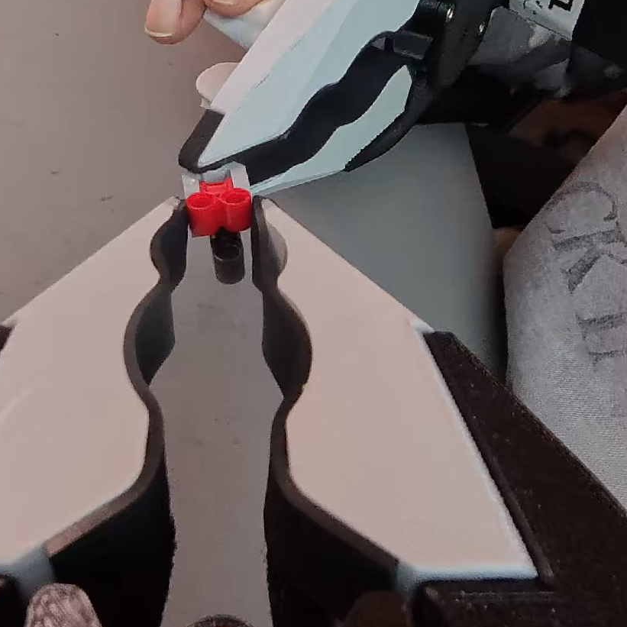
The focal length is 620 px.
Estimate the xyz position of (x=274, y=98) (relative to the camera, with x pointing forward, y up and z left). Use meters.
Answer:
(0.152, 0.055, 0.012)

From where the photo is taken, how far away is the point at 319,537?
7.2 centimetres

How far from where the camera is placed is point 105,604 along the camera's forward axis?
0.536 ft

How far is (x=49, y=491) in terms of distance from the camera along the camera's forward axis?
0.224ft

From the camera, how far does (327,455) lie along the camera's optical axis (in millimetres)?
78

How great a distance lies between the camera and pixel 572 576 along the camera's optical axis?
70mm

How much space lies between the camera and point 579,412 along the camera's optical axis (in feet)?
0.825

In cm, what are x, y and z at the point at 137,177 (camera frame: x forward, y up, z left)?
(24.4, 5.7, 7.6)

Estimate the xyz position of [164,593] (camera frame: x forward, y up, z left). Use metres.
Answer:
(0.174, -0.078, 0.044)

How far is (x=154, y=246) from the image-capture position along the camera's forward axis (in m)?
0.111

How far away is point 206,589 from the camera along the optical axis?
0.592ft

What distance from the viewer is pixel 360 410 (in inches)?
3.34
